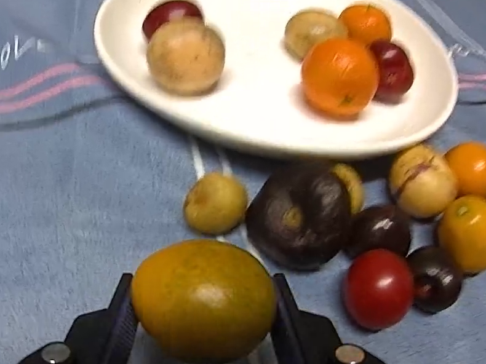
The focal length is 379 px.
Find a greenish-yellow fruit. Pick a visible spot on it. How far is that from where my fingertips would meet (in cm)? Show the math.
Where the fingertips would meet: at (200, 283), depth ≈ 13.1 cm
Greenish-yellow fruit: at (202, 300), depth ≈ 9.1 cm
Ahead = object depth - fingertip depth = 9.1 - 13.1 = -4.0 cm
Right of the fingertips ≈ 0.1 cm
Down from the fingertips ≈ -0.6 cm
Total distance = √(ahead² + right² + down²) = √((-4.0)² + 0.1² + (-0.6)²) = 4.0 cm
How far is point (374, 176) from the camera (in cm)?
19.6
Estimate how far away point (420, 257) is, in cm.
14.6
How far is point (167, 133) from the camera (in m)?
0.198
